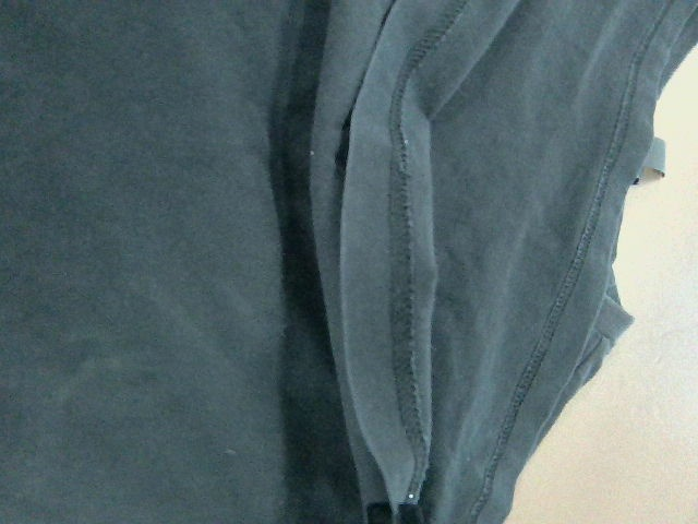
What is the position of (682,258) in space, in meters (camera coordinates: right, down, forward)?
(0.176, -0.001, 0.267)

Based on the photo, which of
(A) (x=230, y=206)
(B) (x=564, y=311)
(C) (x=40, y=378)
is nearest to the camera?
(C) (x=40, y=378)

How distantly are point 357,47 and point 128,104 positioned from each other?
0.251ft

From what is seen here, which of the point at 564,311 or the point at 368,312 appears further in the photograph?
the point at 564,311

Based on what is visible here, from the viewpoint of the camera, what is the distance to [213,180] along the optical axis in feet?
0.535

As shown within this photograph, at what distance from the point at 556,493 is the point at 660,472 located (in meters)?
0.075

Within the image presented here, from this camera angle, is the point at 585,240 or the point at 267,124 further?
the point at 585,240

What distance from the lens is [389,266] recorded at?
6.67 inches

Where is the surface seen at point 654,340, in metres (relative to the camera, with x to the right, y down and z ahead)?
(0.159, 0.042, 0.263)

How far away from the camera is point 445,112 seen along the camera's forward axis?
8.01 inches

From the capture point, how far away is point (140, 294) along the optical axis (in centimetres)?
15.3

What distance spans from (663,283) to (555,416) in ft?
0.317

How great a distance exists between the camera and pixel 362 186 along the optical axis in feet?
0.552

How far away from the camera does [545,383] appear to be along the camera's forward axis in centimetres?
22.6

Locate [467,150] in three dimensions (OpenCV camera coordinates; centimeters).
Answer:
(4.8, -4.5, 20.7)

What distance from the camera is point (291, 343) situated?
0.173 m

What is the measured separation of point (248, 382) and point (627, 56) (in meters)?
0.229

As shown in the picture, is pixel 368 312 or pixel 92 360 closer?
pixel 92 360

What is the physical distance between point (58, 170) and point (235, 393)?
0.281 ft

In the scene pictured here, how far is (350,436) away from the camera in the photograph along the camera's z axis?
0.554ft

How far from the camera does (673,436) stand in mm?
274

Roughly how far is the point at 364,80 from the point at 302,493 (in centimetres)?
14.6

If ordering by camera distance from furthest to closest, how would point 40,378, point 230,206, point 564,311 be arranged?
1. point 564,311
2. point 230,206
3. point 40,378
